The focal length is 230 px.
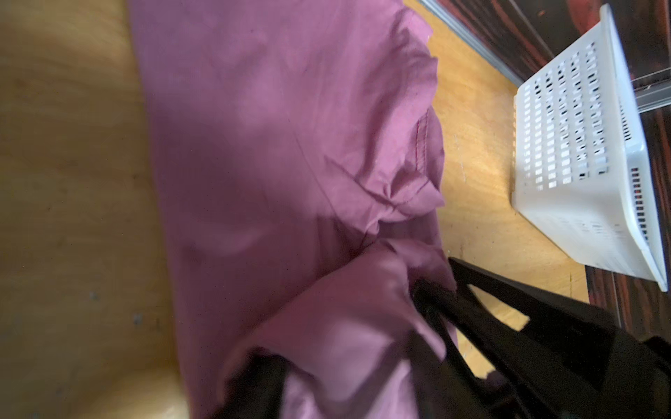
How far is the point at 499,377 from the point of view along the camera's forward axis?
10.7cm

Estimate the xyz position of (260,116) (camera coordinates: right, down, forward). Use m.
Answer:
(-0.041, -0.045, 0.121)

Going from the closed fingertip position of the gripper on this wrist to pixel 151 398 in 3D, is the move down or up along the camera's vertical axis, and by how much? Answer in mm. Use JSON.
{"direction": "down", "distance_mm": 20}

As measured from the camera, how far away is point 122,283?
92 millimetres

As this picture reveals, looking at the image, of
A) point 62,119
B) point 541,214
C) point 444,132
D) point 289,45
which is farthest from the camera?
point 541,214

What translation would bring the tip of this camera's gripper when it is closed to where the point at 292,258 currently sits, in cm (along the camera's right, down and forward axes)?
(-2.5, -2.6, 2.8)

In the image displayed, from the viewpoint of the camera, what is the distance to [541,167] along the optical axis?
29.2cm

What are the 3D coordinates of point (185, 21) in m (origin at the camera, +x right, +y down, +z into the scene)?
(-0.072, -0.082, 0.109)

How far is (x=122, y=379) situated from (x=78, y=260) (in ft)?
0.148

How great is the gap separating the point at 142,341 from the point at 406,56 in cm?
20.9

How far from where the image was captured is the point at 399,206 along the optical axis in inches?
6.15

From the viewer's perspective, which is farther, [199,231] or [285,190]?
[285,190]

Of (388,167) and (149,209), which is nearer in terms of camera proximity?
(149,209)

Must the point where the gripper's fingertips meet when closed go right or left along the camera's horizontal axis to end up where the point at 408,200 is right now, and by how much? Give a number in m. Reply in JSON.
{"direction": "right", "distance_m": 0.045}

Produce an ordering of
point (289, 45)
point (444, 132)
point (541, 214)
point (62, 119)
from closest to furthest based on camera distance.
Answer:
point (62, 119), point (289, 45), point (444, 132), point (541, 214)

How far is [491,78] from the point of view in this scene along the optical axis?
1.094 feet

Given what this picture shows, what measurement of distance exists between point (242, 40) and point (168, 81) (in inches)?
1.63

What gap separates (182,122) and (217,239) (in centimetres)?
5.1

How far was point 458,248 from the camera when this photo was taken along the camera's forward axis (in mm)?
236

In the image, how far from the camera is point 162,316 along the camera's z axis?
0.321ft

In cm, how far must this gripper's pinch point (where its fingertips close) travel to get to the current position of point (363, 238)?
6.0

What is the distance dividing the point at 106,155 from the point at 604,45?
0.454 meters

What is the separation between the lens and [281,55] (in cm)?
13.0

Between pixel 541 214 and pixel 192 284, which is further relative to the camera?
pixel 541 214

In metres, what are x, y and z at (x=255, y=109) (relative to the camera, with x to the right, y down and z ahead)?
(-0.044, -0.048, 0.120)

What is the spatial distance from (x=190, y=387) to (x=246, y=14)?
166 millimetres

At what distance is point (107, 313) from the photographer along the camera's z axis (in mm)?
88
